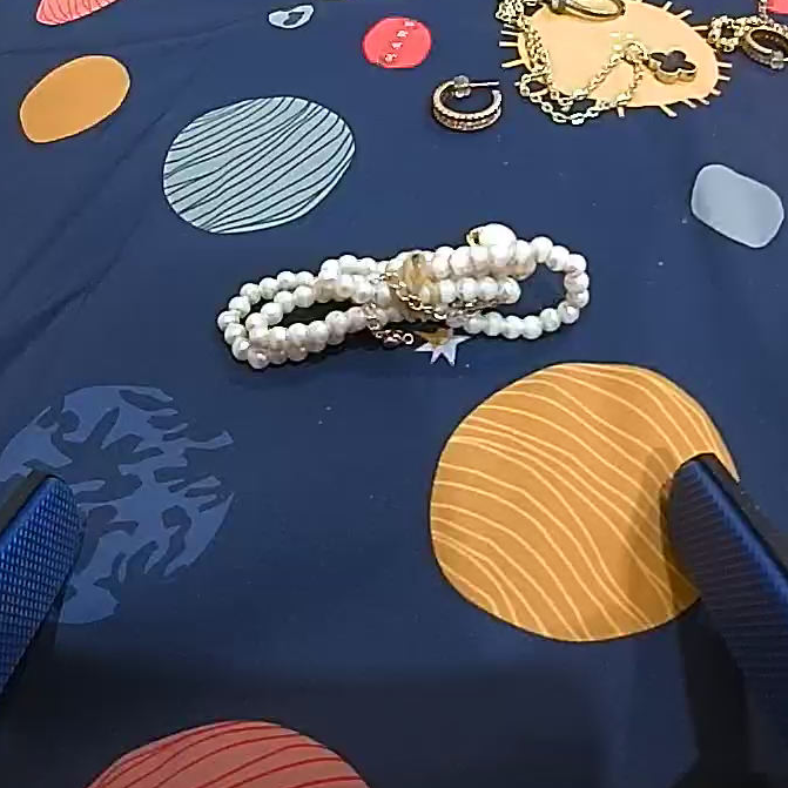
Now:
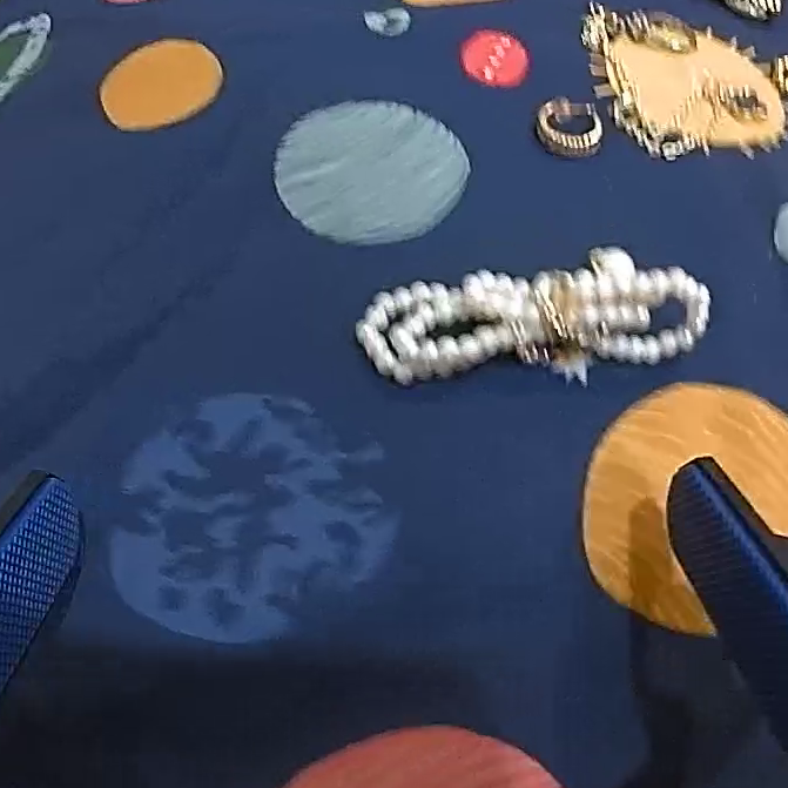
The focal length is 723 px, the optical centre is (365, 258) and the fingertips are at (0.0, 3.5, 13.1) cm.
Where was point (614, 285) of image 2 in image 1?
[470, 258]
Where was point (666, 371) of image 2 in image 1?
[549, 347]
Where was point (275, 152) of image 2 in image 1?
[167, 153]
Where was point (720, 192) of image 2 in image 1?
[632, 155]
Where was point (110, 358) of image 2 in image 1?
out of view
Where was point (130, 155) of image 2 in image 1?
[39, 167]
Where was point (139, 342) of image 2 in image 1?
[24, 342]
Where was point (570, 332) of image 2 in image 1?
[427, 310]
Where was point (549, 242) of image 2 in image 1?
[432, 222]
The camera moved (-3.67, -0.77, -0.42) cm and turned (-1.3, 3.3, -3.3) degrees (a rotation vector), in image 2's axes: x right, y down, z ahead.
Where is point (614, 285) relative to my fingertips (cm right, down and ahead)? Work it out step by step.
In image 1: (470, 258)
Lens distortion: small
With the camera's turn undone = (470, 258) rotated by (1.3, -3.3, 3.3) degrees = (428, 246)
Disparity in x = 428 - 614 = -186 px
Pixels from centre = 428 - 365 = 63 px
Depth = (focal length * move right - pixels from centre * move ahead) / disparity = (723 * (-3.67) - 63 * (-0.42)) / (-186) = (-2653.41 - (-26.46)) / (-186) = -2626.95 / (-186) = 14.1 cm
Right of the camera: about 5.1 cm
Down from the camera: about 0.6 cm
From the fingertips = (right, down, depth) - fingertips = (5.1, 0.6, 14.1) - (0.0, 3.5, 13.1) = (5.1, -2.9, 1.0) cm
Would the fingertips close on that exact spot? no
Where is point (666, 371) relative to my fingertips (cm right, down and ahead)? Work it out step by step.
In image 1: (549, 347)
Lens distortion: too large to triangulate
Depth: about 13.9 cm
Right of the camera: about 6.2 cm
Down from the camera: about 2.3 cm
From the fingertips = (right, down, depth) - fingertips = (6.2, 2.3, 13.9) - (0.0, 3.5, 13.1) = (6.2, -1.2, 0.8) cm
Would the fingertips close on that exact spot? no
